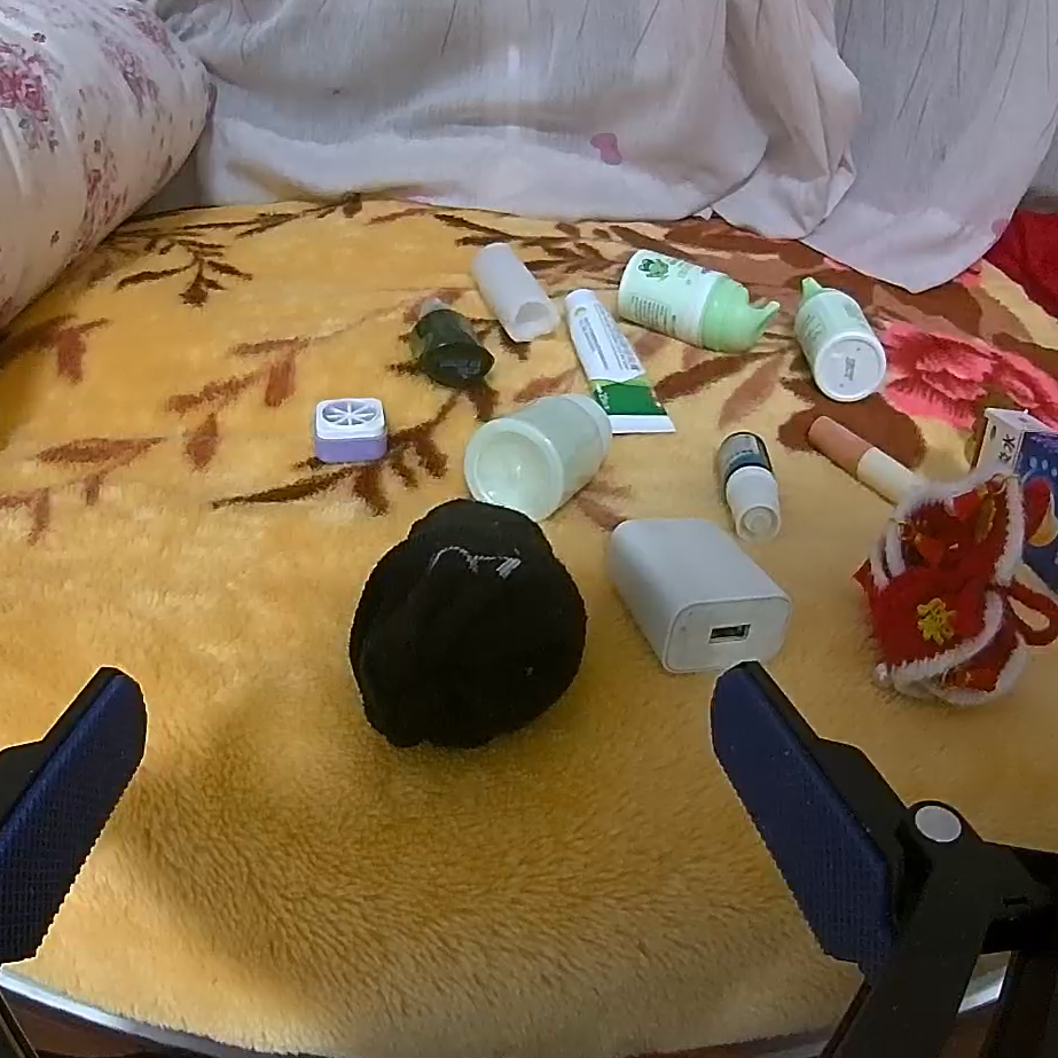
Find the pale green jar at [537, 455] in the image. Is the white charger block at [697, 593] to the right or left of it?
right
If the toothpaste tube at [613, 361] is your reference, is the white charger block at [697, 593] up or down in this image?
down
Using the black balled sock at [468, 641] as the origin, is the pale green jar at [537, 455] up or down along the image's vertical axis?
up
